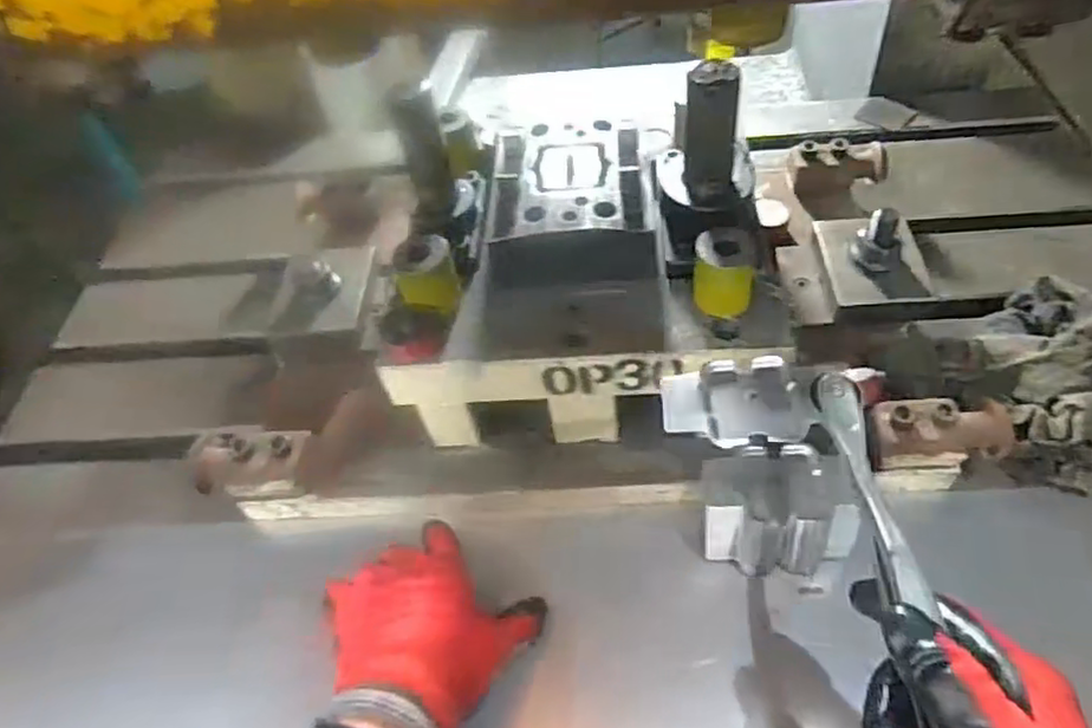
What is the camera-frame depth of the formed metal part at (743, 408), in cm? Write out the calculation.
Edge pixels: (661, 409), (818, 409)
Actual span across the view: about 9.3 cm
Span in pixels = 818 - 661 = 157 px
Focal length: about 730 px
Depth = focal length * actual span / span in pixels = 730 * 9.3 / 157 = 43.2 cm
